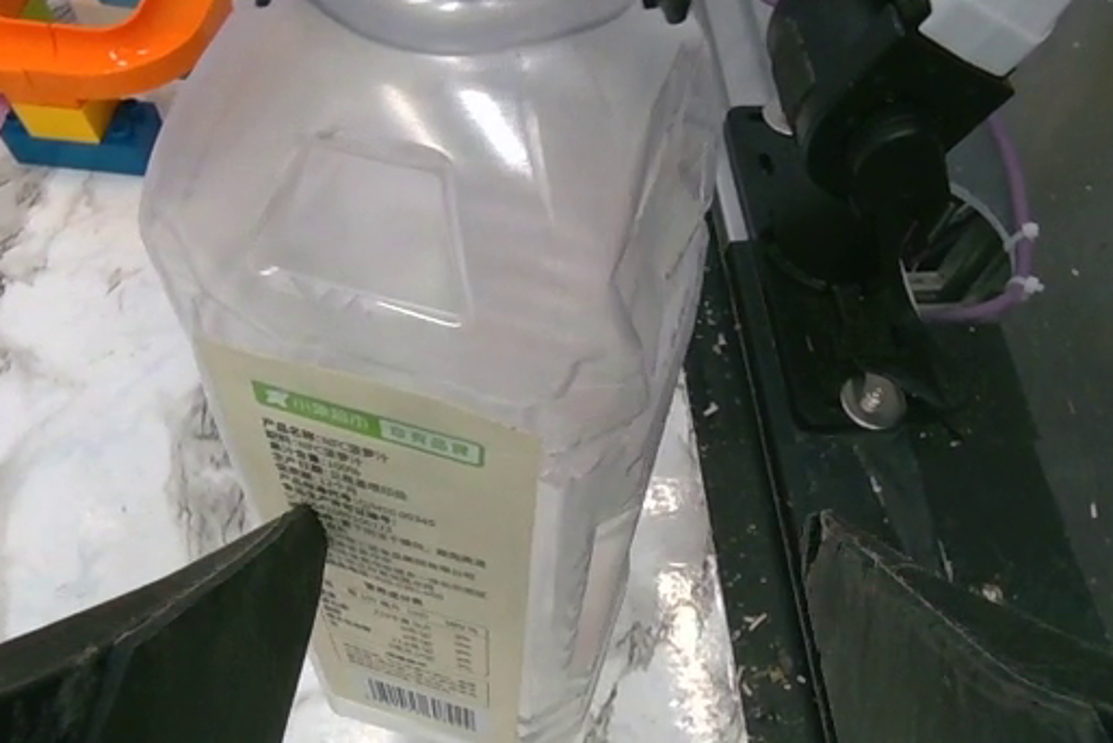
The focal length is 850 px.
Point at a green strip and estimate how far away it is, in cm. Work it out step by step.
Pixel: (377, 427)
Endpoints: (254, 392), (483, 457)
Apparent size = √((483 − 254)² + (457 − 392)²) = 238 px
True size ≈ 3.4 cm
Distance = focal length × true size ÷ apparent size = 850 × 3.4 ÷ 238 = 12.1 cm
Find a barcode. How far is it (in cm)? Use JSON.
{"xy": [390, 694], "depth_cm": 19.1}
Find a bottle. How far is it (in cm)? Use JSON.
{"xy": [434, 167], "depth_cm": 9.9}
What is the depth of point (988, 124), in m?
0.49
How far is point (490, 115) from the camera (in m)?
0.10
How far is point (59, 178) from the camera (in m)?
0.41
